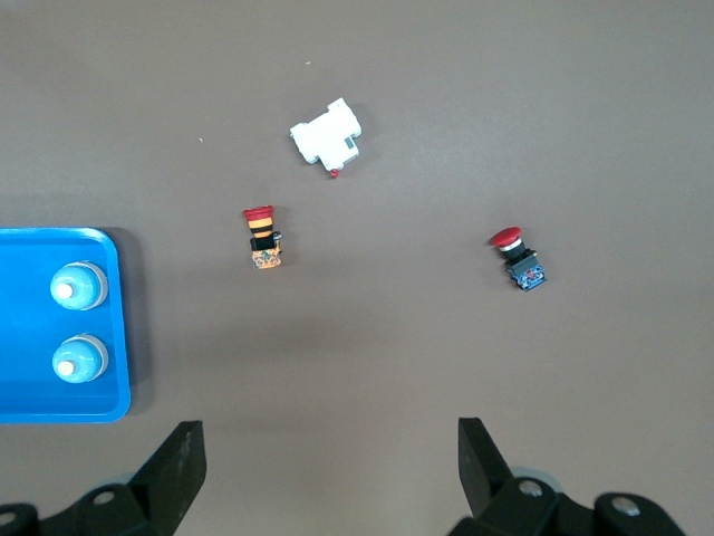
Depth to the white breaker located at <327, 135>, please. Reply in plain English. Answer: The depth is 51.4 centimetres.
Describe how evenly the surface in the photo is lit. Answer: The light is soft and fairly even, with only faint shadows beside the objects.
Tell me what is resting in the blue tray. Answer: Two light-blue rounded objects with white tips are in the blue tray.
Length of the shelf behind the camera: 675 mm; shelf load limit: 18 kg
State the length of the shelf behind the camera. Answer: The shelf behind the camera is 675 mm long.
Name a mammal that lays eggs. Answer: The echidna is a mammal that lays eggs.
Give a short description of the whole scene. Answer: A plain grey surface holds a few small parts, including a white blocky piece and two red-topped pieces. A blue tray with two light-blue, white-tipped objects sits at the left edge. Two black gripper fingers reach in from the bottom.
